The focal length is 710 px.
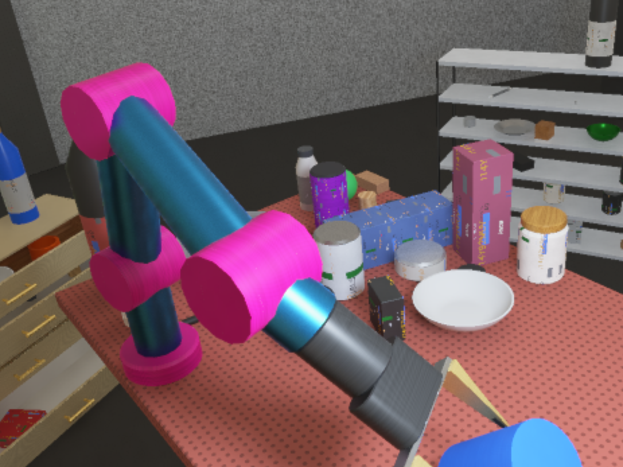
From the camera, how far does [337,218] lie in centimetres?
119.4

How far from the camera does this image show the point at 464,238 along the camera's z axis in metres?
1.16

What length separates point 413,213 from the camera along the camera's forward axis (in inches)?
46.56

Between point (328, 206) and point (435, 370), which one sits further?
point (328, 206)

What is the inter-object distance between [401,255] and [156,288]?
41.7 cm

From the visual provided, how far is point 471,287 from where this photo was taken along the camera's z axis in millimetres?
1086

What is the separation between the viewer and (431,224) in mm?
1197

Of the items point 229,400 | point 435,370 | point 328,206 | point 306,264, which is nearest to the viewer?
point 306,264

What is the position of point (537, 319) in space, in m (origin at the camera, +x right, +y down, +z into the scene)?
(0.331, 0.126, 1.023)

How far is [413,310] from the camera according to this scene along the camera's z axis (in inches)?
42.34

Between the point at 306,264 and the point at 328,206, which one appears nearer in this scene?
the point at 306,264

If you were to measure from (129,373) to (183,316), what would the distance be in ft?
0.53

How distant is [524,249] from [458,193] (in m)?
0.14

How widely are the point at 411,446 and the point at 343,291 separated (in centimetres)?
49.0

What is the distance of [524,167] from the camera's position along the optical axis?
9.018 feet

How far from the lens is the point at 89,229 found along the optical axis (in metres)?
1.13

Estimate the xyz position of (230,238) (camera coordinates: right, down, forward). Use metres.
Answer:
(-0.069, 0.005, 0.606)

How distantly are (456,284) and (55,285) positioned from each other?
64.32 inches

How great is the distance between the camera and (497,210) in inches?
44.18

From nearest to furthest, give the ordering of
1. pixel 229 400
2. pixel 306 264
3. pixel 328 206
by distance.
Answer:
pixel 306 264, pixel 229 400, pixel 328 206

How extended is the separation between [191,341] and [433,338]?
347 mm

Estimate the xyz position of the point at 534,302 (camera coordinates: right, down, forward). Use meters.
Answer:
(0.339, 0.104, 1.061)
